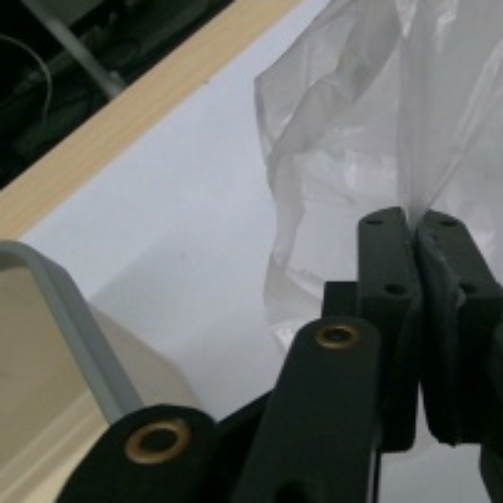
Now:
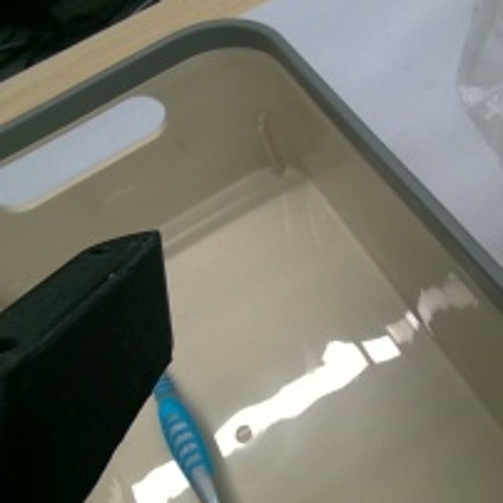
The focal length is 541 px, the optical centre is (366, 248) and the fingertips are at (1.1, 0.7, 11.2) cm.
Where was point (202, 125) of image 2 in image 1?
[16, 349]
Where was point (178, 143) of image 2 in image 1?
out of view
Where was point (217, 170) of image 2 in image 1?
[54, 390]
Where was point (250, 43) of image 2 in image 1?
[23, 264]
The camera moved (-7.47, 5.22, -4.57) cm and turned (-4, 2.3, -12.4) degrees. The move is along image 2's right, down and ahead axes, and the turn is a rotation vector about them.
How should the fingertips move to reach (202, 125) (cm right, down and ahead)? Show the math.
Same point in image 1: (16, 349)
Lens distortion: small
With the camera's turn undone = (16, 349) rotated by (4, -2.3, 12.4) degrees = (-23, 232)
Parallax in x = -23 - 202 = -225 px
Pixels from centre = -23 - 366 = -389 px
Depth = (focal length · move right - pixels from centre · move ahead) / parallax = (541 · (-7.47) - (-389) · (-4.57)) / (-225) = (-4041.27 - 1777.73) / (-225) = -5819 / (-225) = 25.9 cm
Right of the camera = (x - centre x) · depth / focal length = (202 - 366) · 25.9 / 541 = -7.9 cm
Down from the camera = (y - centre y) · depth / focal length = (125 - 248) · 25.9 / 541 = -5.9 cm
From the fingertips = (right, down, depth) - fingertips = (-7.9, -5.9, 25.9) - (1.1, 0.7, 11.2) = (-9.0, -6.6, 14.7) cm
If I closed now, would that point be between the fingertips? no
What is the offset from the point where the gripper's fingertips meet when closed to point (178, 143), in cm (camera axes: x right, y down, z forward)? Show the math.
Same point in image 1: out of view, so can't triangulate
Estimated depth ≈ 25.6 cm
Right of the camera = (x - centre x) · depth / focal length = (178 - 366) · 25.6 / 541 = -8.9 cm
Down from the camera = (y - centre y) · depth / focal length = (143 - 248) · 25.6 / 541 = -5.0 cm
From the fingertips = (right, down, depth) - fingertips = (-8.9, -5.0, 25.6) - (1.1, 0.7, 11.2) = (-10.0, -5.7, 14.4) cm
If I closed now, would that point be between the fingertips? no
